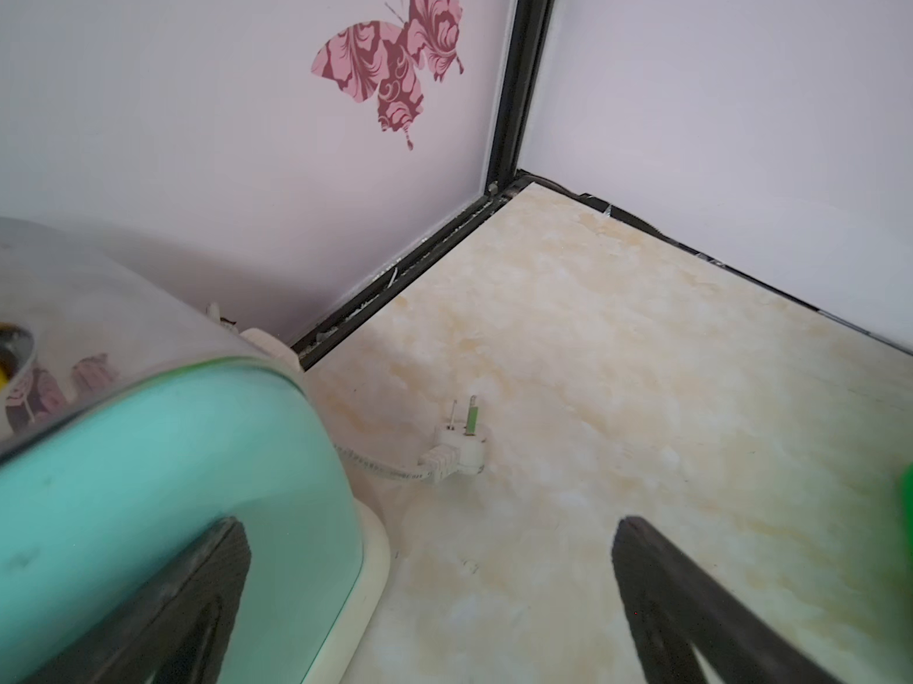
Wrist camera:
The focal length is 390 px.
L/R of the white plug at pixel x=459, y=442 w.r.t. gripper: right
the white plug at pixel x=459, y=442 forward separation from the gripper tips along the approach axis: 0.128 m
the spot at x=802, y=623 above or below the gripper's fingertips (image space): below
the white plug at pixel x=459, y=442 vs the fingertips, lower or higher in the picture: higher
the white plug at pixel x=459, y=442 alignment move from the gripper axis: right by 0.023 m and down by 0.089 m
